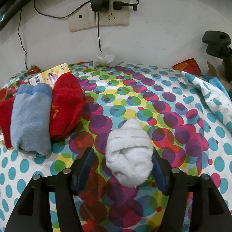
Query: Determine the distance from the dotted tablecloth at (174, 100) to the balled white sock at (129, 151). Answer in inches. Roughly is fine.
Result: About 6 inches apart.
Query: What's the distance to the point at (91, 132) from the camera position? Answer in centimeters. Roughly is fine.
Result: About 14 centimeters.
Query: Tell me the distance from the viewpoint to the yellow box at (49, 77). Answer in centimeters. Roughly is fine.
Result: 17 centimeters or so.
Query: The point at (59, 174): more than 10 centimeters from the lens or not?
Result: no
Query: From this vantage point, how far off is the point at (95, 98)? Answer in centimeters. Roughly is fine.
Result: Depth: 19 centimeters.
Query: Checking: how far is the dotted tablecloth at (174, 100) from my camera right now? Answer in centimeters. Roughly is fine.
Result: The depth is 18 centimeters.
